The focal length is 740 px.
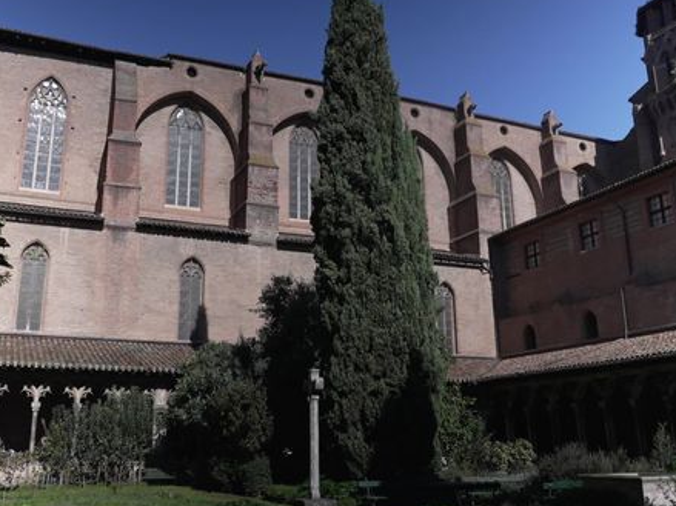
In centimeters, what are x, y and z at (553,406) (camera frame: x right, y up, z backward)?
(646, -461, -2261)

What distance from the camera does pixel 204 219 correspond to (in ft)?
94.8

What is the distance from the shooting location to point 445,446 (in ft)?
73.5

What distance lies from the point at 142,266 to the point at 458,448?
39.5ft

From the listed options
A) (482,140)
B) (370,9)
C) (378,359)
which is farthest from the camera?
(482,140)

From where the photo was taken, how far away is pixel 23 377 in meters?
21.1

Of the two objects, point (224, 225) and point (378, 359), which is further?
point (224, 225)

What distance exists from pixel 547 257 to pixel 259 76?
13538 mm

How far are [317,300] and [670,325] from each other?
11133 millimetres

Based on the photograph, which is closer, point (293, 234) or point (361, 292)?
point (361, 292)

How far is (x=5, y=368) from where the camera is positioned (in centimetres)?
2043

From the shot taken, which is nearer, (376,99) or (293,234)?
(376,99)

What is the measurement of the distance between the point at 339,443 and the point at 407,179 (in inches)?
308

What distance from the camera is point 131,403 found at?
21200 millimetres

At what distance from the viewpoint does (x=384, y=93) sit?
71.5ft

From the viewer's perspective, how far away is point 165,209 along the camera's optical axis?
28436mm

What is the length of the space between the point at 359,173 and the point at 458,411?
8292 mm

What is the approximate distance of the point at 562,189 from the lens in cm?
3523

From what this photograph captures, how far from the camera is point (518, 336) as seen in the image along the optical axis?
1175 inches

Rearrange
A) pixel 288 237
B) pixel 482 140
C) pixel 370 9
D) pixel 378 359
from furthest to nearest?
pixel 482 140
pixel 288 237
pixel 370 9
pixel 378 359

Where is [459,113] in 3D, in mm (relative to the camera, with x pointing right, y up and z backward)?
(5695, 6574, -34889)

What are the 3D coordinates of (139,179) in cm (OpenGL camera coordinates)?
(-739, 275, -2729)

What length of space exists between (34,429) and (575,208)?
19.7 meters
